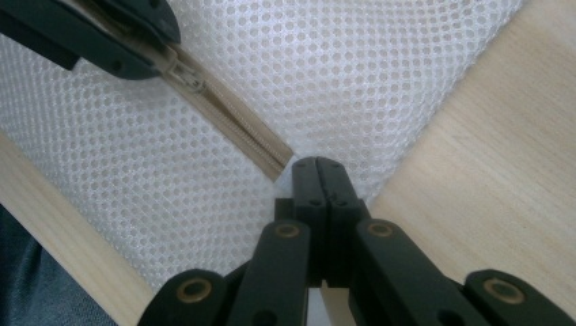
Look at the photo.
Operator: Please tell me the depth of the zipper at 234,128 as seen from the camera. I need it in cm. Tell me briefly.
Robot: I'd say 11.6cm.
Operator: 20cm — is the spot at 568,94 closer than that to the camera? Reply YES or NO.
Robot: YES.
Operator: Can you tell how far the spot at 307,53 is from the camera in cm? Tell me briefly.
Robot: Depth: 11.3cm.
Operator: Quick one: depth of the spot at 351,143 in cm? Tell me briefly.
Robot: It's 11.0cm away.
